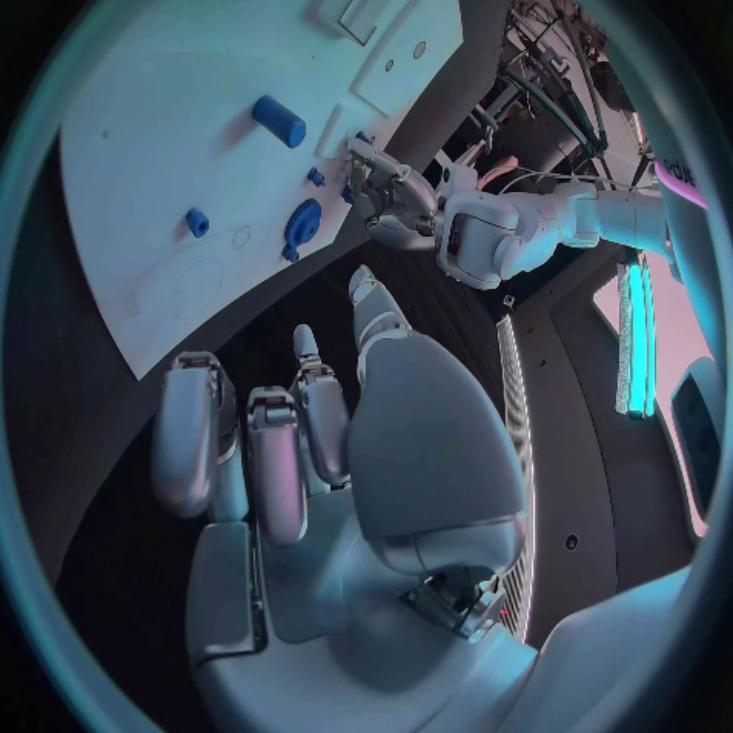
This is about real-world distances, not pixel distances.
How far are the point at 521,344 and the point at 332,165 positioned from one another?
2795mm

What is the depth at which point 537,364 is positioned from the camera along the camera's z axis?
179.5 centimetres

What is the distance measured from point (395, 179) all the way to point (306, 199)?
0.373 ft

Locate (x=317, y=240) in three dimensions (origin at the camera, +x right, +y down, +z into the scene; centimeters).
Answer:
(-8.9, -18.4, 34.5)

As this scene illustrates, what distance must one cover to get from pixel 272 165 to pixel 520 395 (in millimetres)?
2341

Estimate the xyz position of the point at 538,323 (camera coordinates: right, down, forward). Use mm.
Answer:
(2192, -436, 2090)

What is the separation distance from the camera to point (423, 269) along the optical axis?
1.644 m

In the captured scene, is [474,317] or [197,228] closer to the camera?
[197,228]

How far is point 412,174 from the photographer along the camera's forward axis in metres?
0.193

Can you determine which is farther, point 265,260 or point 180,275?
point 265,260

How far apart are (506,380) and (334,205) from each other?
7.929 ft

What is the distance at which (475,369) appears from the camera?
1.619 m

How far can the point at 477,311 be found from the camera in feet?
7.610

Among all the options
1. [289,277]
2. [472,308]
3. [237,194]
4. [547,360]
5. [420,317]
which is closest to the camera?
[237,194]

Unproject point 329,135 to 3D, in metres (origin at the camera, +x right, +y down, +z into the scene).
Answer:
(-0.037, -0.191, 0.162)

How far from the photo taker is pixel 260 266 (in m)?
0.244

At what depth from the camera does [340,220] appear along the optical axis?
36.8cm

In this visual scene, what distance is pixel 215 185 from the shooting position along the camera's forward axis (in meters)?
0.097

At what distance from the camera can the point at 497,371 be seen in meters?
2.043

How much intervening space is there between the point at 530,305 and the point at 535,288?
26.8cm

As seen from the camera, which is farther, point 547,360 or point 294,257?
point 547,360

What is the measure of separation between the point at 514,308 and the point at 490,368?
1.317m

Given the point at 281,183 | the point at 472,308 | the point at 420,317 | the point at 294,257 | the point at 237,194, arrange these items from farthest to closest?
the point at 472,308, the point at 420,317, the point at 294,257, the point at 281,183, the point at 237,194
